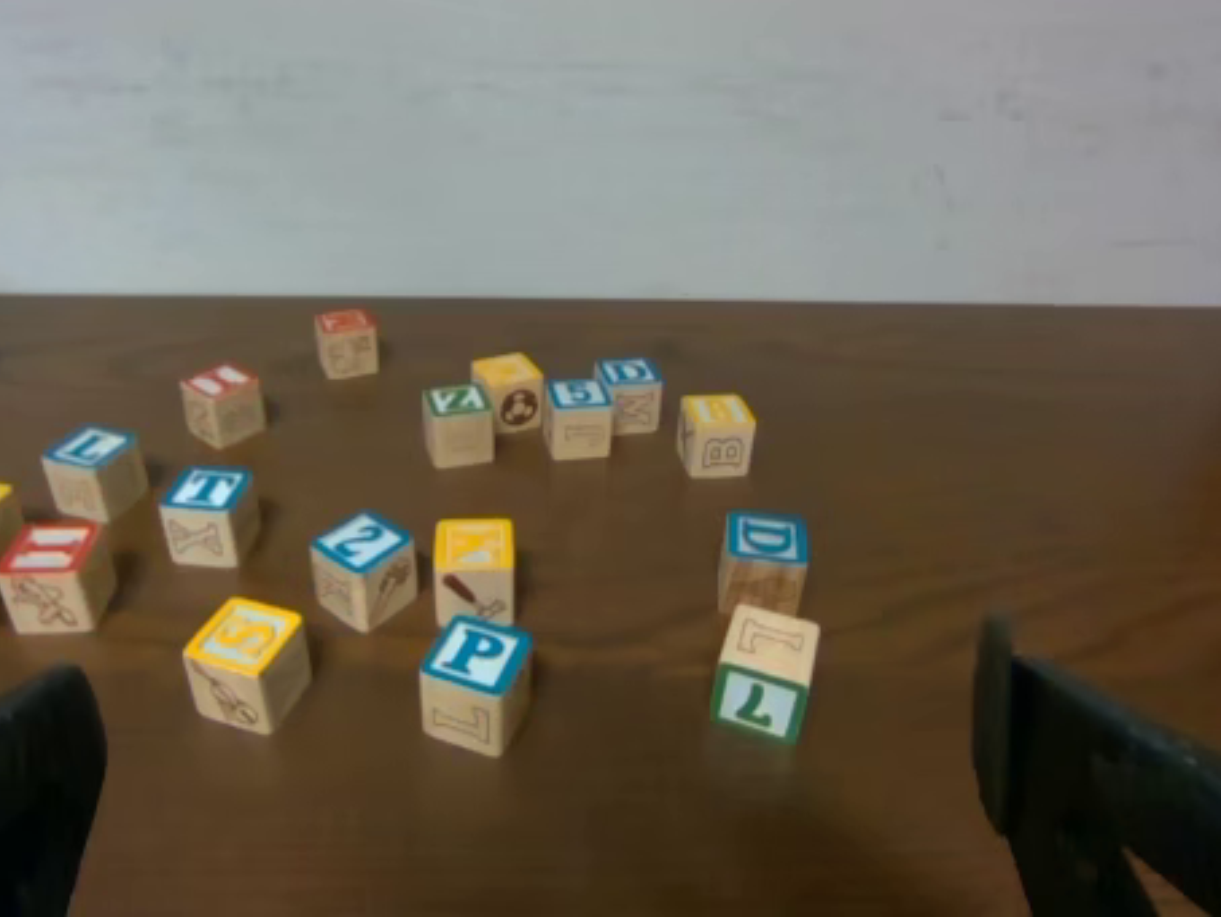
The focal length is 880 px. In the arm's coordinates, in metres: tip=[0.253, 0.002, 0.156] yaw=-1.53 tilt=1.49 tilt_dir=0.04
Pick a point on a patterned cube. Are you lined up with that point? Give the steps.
Patterned cube: at (361, 555)
Where the gripper would land, going straight down: below the image
Offset right in the image ≈ -0.067 m
Offset up in the image ≈ 0.201 m
Image right, in the arm's axes = (cos(yaw), sin(yaw)) = (cos(-1.53), sin(-1.53)) = (0.041, -0.999)
Image up, in the arm's axes = (-sin(yaw), cos(yaw)) = (0.999, 0.041)
Move = offset right × image right + offset up × image up = -0.067 × (0.041, -0.999) + 0.201 × (0.999, 0.041) = (0.198, 0.075) m
Target = tip + move = (0.253, 0.002) + (0.198, 0.075) = (0.451, 0.077) m
Distance to move = √(0.198² + 0.075²) = 0.212 m
Lined up (within 0.02 m)? 0.212 ≥ 0.02, so no
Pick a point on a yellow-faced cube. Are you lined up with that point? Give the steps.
Yellow-faced cube: at (714, 431)
Where the gripper would land, going straight down: below the image
Offset right in the image ≈ 0.086 m
Offset up in the image ≈ 0.307 m
Image right, in the arm's axes = (cos(yaw), sin(yaw)) = (cos(-1.53), sin(-1.53)) = (0.041, -0.999)
Image up, in the arm's axes = (-sin(yaw), cos(yaw)) = (0.999, 0.041)
Move = offset right × image right + offset up × image up = 0.086 × (0.041, -0.999) + 0.307 × (0.999, 0.041) = (0.310, -0.073) m
Target = tip + move = (0.253, 0.002) + (0.310, -0.073) = (0.563, -0.071) m
Distance to move = √(0.310² + (-0.073)²) = 0.318 m
Lined up (within 0.02 m)? 0.318 ≥ 0.02, so no
